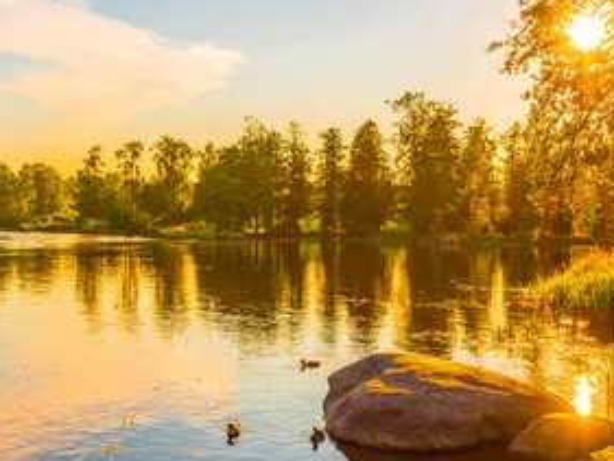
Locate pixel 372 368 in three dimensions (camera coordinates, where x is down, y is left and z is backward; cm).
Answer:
(290, -136, -1663)

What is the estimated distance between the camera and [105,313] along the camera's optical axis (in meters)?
31.6

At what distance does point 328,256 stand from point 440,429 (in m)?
58.9

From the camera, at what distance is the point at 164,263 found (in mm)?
62244

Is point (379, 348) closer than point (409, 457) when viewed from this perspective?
No

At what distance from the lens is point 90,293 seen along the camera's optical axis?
3893 cm

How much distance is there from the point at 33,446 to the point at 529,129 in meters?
21.1

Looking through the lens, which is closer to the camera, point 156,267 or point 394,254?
point 156,267

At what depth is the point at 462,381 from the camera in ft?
50.0

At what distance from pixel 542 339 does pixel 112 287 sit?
24.8m

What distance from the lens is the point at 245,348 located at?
23.9 metres

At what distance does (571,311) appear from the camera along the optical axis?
31426 mm

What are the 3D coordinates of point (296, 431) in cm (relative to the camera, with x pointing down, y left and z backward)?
(380, 22, -1489)

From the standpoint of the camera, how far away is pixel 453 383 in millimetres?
15055

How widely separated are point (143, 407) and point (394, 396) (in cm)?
541

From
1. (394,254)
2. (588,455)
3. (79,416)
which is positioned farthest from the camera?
(394,254)

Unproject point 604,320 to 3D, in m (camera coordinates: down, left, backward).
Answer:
(3.20, -10.60, -28.70)

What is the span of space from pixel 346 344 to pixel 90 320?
10.5 m

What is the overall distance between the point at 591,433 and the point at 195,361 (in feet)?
37.6

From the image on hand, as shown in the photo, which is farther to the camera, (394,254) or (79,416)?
(394,254)

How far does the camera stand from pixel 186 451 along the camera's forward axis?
44.0ft

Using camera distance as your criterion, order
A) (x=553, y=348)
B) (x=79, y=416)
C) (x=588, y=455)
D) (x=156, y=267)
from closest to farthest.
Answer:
1. (x=588, y=455)
2. (x=79, y=416)
3. (x=553, y=348)
4. (x=156, y=267)

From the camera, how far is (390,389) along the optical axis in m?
14.8
